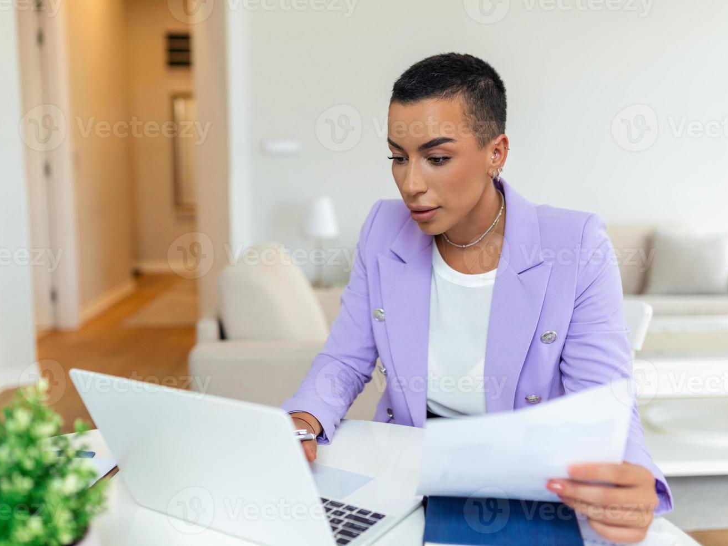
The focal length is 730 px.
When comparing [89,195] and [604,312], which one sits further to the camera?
[89,195]

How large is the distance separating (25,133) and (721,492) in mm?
4765

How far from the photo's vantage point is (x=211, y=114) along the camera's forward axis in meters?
5.03

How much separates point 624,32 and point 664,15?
0.27 meters

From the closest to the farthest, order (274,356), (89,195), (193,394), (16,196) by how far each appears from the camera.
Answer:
(193,394), (274,356), (16,196), (89,195)

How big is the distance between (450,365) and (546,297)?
9.0 inches

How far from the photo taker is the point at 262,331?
2501mm

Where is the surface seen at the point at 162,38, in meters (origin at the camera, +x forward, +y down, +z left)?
(8.01, -2.56, 2.20)

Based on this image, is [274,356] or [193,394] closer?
[193,394]

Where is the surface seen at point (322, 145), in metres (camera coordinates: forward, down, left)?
(4.55, -0.79, 0.26)

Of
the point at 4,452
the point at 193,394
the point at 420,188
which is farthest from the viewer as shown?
the point at 420,188

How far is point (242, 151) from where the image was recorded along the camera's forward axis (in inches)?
178

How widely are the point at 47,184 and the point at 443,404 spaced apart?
185 inches

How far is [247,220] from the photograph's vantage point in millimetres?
4580

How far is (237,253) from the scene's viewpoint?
4.55 metres

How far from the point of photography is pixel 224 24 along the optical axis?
4442 mm

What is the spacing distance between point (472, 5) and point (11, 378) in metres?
3.41

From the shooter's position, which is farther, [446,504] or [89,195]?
[89,195]

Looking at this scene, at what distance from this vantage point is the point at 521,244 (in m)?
1.35

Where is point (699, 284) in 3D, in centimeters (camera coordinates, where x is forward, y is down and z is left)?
(426, 7, -197)

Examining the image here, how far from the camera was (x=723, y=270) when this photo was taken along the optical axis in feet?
14.0

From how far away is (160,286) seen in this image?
7523mm

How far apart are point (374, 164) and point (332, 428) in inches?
136
